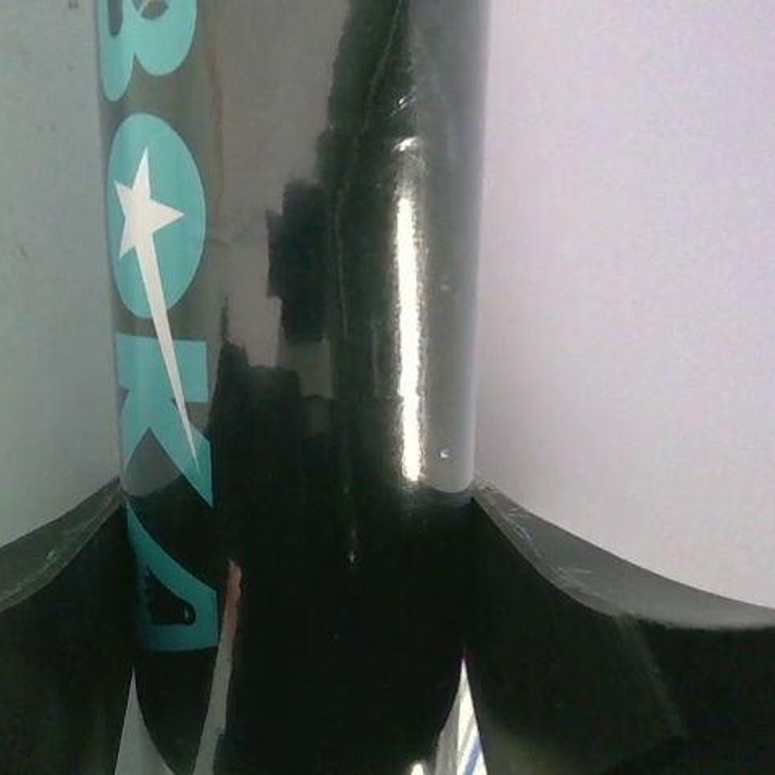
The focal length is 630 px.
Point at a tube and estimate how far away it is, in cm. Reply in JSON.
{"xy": [293, 144], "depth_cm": 9.1}
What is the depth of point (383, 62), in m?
0.09
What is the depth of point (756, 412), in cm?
31.9
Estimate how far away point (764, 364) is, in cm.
30.5
